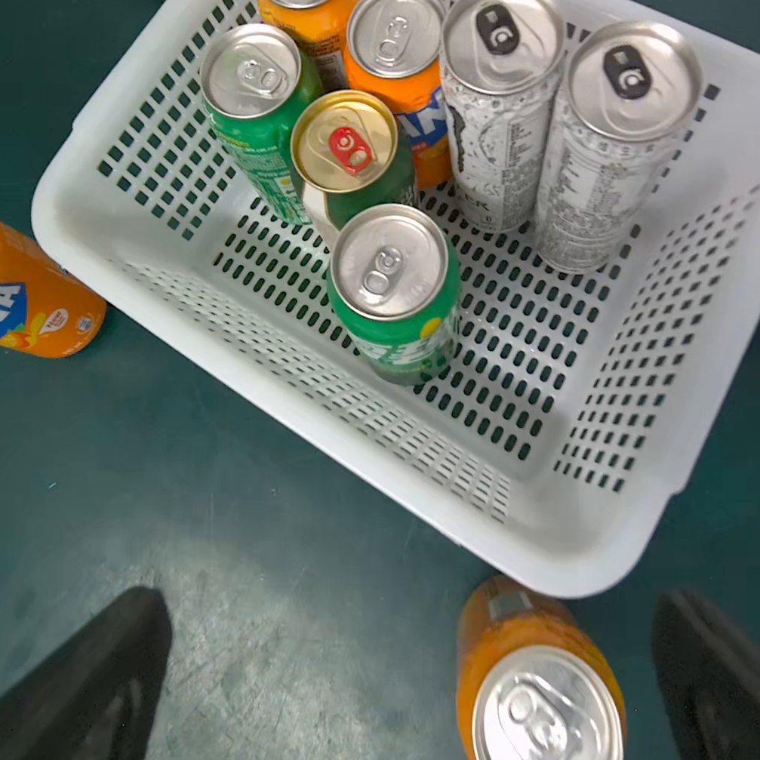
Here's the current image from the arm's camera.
Query: In the wrist view, how should the gripper be shifted to sit in line with the green can at [392, 255]? No need to be exact.
Result: 4 millimetres to the left; 12 millimetres up
Query: To reach the slim silver-white can at [629, 94], how far do I go left or right, up or down, forward or back? No need to be exact.
Result: 94 millimetres to the right; 76 millimetres up; 168 millimetres forward
Query: Would the gripper have to move left or right to meet the white basket at [538, 453]?
Result: right
Query: Teleop check — nudging the hand 500 millimetres forward, would it still be short of the white basket at [538, 453]?
Result: no
